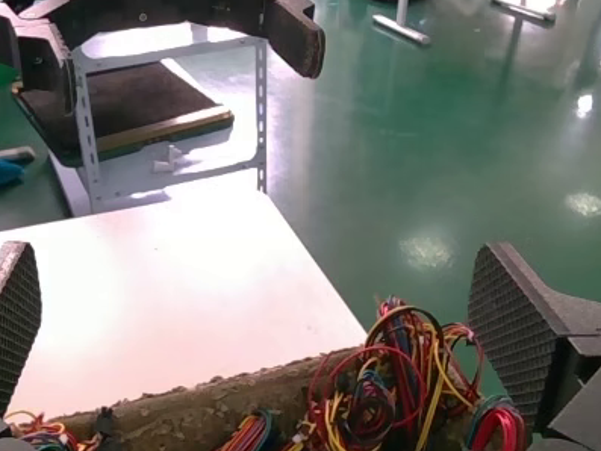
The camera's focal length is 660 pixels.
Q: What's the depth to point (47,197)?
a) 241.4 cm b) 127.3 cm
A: a
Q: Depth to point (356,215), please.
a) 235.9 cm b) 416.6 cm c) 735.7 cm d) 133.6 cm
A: a
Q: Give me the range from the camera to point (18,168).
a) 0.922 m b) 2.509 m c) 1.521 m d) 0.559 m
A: b
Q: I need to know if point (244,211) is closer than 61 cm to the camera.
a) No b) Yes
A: a
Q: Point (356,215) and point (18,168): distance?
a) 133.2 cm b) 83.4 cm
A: a
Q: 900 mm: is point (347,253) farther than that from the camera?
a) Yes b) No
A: a
